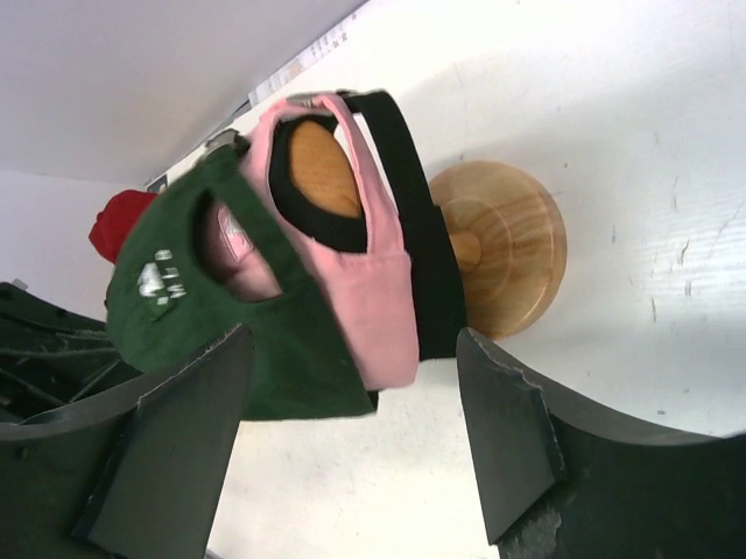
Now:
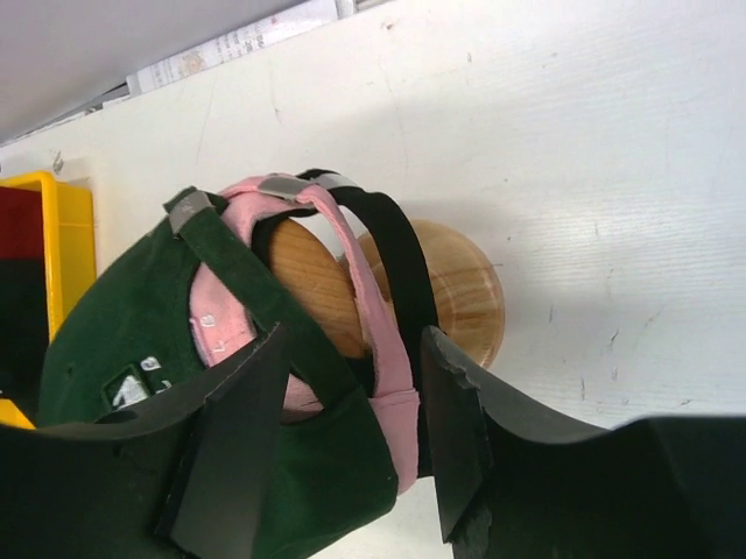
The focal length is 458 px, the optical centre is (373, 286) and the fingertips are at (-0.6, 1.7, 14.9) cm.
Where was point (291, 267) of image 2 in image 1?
[302, 150]
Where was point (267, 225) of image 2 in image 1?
[288, 126]
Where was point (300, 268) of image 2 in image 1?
[308, 150]
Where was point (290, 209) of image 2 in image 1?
[308, 112]
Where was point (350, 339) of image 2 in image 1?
[346, 200]
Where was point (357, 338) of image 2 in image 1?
[351, 201]
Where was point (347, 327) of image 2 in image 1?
[345, 191]
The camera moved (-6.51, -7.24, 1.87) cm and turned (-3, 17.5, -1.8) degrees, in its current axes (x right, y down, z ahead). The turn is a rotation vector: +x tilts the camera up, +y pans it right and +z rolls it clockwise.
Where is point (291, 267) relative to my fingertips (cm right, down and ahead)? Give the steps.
In image 1: (302, 150)
Lens distortion: small
With the camera's turn undone = (302, 150) rotated by (3, -17.5, 1.8) degrees = (149, 103)
Shift in y = 103 − 267 = -164 px
Pixels from centre = 103 − 286 = -183 px
Depth = (focal length × move down − pixels from centre × move ahead) ÷ shift = (458 × (-7.24) − (-183) × 1.87) ÷ (-164) = (-3315.92 − (-342.21)) ÷ (-164) = -2973.71 ÷ (-164) = 18.1 cm
Right of the camera = (x − centre x) × depth ÷ focal length = (291 − 373) × 18.1 ÷ 458 = -3.2 cm
Down from the camera = (y − centre y) × depth ÷ focal length = (267 − 286) × 18.1 ÷ 458 = -0.8 cm
From the fingertips = (right, down, depth) − fingertips = (-3.2, -0.8, 18.1) − (-0.6, 1.7, 14.9) = (-2.6, -2.5, 3.2) cm
Would closing now pinch that exact spot? no
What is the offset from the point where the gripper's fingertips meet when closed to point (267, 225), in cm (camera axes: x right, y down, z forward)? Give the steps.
In image 1: (288, 126)
Lens distortion: small
With the camera's turn undone = (288, 126) rotated by (3, -17.5, 1.8) degrees = (132, 73)
Shift in y = 73 − 225 = -152 px
Pixels from centre = 73 − 286 = -213 px
Depth = (focal length × move down − pixels from centre × move ahead) ÷ shift = (458 × (-7.24) − (-213) × 1.87) ÷ (-152) = (-3315.92 − (-398.31)) ÷ (-152) = -2917.61 ÷ (-152) = 19.2 cm
Right of the camera = (x − centre x) × depth ÷ focal length = (267 − 373) × 19.2 ÷ 458 = -4.4 cm
Down from the camera = (y − centre y) × depth ÷ focal length = (225 − 286) × 19.2 ÷ 458 = -2.6 cm
From the fingertips = (right, down, depth) − fingertips = (-4.4, -2.6, 19.2) − (-0.6, 1.7, 14.9) = (-3.8, -4.3, 4.3) cm
Would closing now pinch that exact spot? no
